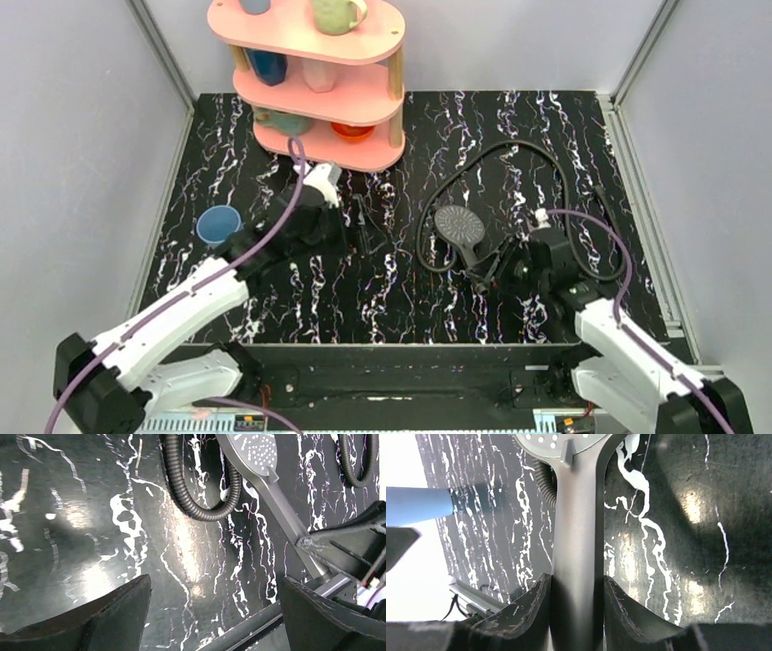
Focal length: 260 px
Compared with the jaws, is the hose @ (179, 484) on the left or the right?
left
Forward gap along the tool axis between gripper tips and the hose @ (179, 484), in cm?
Roughly 14.7 cm.
